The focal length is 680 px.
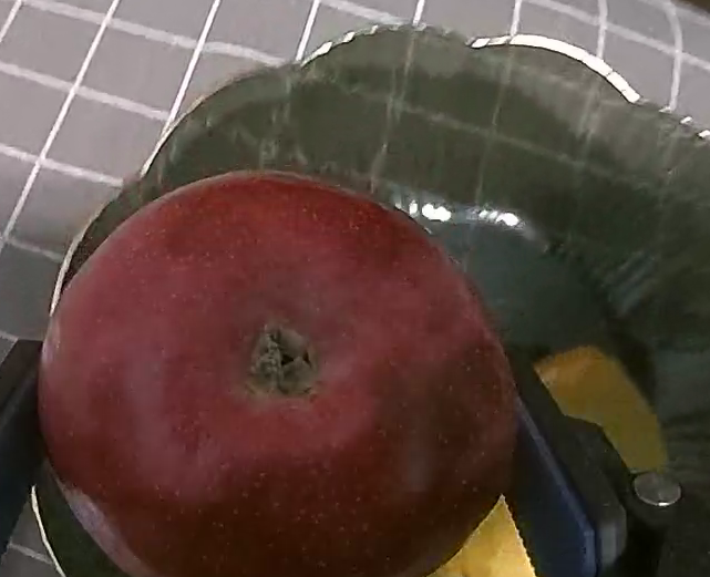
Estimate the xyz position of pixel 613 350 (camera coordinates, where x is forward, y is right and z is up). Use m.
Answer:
(0.238, 0.095, -0.025)

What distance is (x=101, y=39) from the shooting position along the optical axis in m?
0.238

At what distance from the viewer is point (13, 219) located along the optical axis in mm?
216

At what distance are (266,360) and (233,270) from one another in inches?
0.46

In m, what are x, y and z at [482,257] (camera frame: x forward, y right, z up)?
(0.239, 0.045, 0.010)

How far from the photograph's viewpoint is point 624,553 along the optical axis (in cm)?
7.2

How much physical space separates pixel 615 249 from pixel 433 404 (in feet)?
0.589

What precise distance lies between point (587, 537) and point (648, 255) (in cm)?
18.0

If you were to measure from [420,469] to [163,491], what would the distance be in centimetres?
3.0

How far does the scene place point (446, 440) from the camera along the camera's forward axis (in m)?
0.081

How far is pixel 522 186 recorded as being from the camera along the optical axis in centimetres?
23.5

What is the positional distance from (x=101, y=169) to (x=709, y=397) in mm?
236

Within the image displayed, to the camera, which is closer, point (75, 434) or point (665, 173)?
point (75, 434)

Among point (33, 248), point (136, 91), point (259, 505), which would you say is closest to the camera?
point (259, 505)

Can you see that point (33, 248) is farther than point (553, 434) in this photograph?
Yes

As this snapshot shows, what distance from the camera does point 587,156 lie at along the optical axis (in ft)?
0.737

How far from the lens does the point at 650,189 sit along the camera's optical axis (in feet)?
0.727

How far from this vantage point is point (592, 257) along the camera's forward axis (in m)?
0.240

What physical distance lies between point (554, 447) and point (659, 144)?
0.166m

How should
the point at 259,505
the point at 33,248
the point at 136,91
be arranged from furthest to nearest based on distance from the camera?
1. the point at 136,91
2. the point at 33,248
3. the point at 259,505

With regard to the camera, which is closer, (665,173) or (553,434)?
(553,434)

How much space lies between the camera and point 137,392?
2.99 inches

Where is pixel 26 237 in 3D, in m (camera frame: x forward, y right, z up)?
(0.216, -0.113, 0.015)
